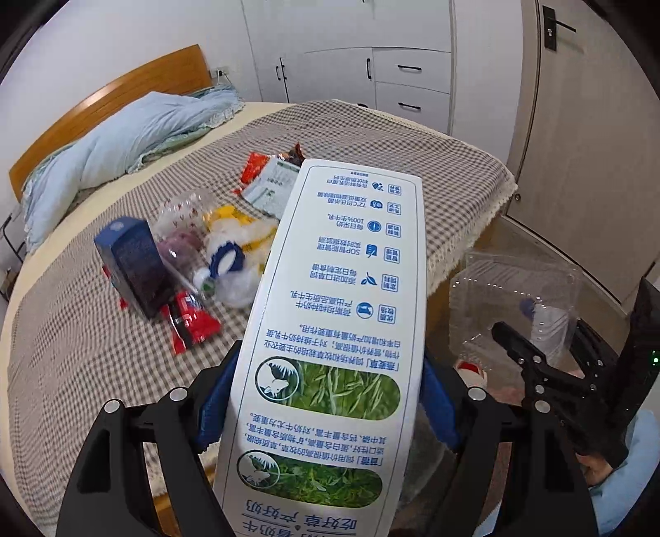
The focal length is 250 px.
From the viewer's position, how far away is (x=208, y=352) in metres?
0.26

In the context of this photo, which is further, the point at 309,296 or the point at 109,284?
the point at 109,284

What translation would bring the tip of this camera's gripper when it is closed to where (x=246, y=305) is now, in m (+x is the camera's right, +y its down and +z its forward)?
(-0.096, -0.002, 0.165)

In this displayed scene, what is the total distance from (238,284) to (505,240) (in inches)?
44.25

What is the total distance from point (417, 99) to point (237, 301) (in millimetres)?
1225

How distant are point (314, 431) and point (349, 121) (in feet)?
2.62

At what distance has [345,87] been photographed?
3.896 feet

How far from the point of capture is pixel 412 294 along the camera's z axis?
102mm

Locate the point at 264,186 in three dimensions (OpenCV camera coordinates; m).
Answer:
(-0.123, -0.182, 0.473)

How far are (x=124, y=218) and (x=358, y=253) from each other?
1.042 ft

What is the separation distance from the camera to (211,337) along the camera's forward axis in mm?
274

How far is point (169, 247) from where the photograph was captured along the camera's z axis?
1.086 feet

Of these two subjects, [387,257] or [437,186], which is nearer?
[387,257]

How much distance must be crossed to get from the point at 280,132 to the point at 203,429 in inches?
32.74

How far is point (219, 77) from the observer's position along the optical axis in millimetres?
1411

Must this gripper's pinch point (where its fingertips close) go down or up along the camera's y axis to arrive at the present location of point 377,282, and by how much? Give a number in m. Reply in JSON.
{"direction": "up", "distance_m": 0.033}

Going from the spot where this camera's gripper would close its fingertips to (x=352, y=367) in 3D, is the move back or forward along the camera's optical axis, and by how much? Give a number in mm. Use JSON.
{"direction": "back", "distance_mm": 39}

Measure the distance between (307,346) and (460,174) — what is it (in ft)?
1.69

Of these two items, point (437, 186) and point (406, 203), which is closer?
point (406, 203)

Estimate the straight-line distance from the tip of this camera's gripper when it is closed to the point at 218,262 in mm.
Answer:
237

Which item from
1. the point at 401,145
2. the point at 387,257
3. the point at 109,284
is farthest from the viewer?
the point at 401,145

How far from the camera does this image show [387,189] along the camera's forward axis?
0.12 meters

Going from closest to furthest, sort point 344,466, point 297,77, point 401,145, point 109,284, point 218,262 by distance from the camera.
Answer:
point 344,466
point 218,262
point 109,284
point 401,145
point 297,77

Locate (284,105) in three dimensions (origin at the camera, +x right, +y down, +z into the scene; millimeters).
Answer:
(-198, -804, 981)

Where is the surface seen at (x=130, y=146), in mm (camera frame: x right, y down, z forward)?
(-890, -598, 785)

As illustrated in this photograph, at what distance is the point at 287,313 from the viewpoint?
0.325 ft

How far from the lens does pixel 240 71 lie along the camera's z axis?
151.4cm
